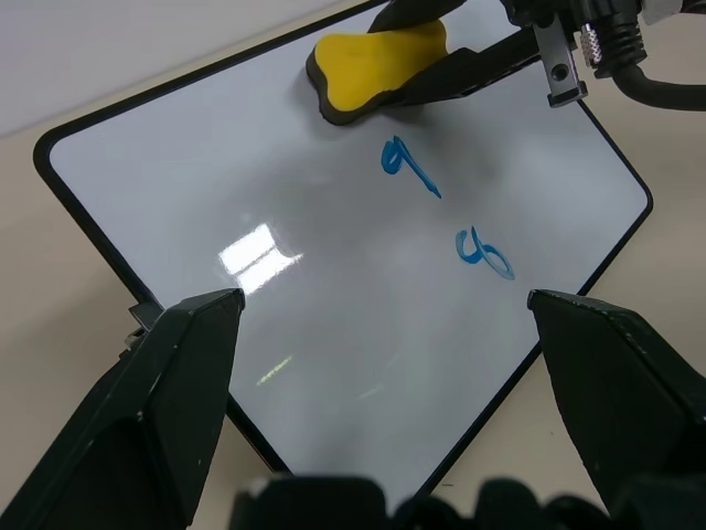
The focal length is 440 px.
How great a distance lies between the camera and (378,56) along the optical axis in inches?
7.70

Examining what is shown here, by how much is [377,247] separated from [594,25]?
0.109 m

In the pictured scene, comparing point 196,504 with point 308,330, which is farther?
point 308,330

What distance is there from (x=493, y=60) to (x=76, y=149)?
167 mm

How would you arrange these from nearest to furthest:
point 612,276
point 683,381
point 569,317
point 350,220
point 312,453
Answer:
1. point 683,381
2. point 569,317
3. point 312,453
4. point 350,220
5. point 612,276

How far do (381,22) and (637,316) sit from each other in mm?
183

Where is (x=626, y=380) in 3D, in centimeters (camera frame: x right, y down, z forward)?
(4.5, 1.8, 6.9)

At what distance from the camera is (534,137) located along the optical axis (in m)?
0.235

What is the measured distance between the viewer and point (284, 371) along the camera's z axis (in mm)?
153

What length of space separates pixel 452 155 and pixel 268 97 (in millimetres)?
90

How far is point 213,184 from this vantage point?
16.1 centimetres

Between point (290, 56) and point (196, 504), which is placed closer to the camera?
point (196, 504)

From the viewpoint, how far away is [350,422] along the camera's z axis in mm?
157

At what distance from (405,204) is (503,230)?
0.176 feet

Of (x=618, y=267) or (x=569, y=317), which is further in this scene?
(x=618, y=267)

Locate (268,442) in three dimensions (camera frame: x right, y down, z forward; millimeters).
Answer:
(-28, 58, 145)

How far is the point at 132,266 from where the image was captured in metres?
0.143

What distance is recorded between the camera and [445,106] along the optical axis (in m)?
0.215

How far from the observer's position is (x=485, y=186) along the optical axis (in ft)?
0.695

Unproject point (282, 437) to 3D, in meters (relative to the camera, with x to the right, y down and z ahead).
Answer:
(-0.023, 0.057, 0.147)

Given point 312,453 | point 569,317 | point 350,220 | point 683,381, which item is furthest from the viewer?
point 350,220

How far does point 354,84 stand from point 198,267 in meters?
0.105

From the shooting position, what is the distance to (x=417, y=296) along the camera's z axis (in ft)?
0.594
